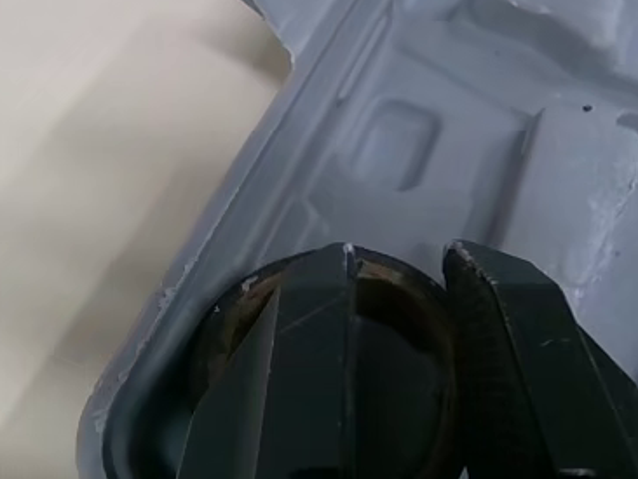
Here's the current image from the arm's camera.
am i right that pixel 427,236 is further from camera than pixel 351,258
Write 1 for yes and 0 for no.
1

distance camera pixel 546,331
[cm] Leave out the unit.
7.1

Looking at this photo, what's the depth of pixel 46,230? [cm] Leave out the unit.
11.9

Tell me how far into the scene pixel 370,323 sits, measured from the camera. [cm] Leave out the unit.
10.6

